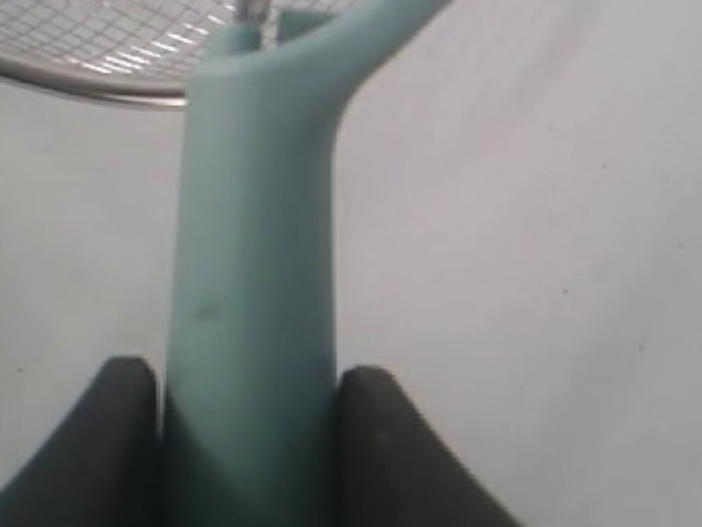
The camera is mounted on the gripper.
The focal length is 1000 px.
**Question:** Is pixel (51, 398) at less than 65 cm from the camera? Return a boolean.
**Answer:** True

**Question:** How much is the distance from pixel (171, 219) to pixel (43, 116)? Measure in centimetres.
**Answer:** 4.6 cm.

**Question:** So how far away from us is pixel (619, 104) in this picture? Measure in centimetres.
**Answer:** 29.5 cm.

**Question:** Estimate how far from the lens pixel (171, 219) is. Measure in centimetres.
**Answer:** 27.4 cm.

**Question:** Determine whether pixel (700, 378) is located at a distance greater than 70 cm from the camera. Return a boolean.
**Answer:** False

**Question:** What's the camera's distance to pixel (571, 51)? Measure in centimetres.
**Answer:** 29.3 cm.

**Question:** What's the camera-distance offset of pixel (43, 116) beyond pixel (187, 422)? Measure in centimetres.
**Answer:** 16.1 cm.

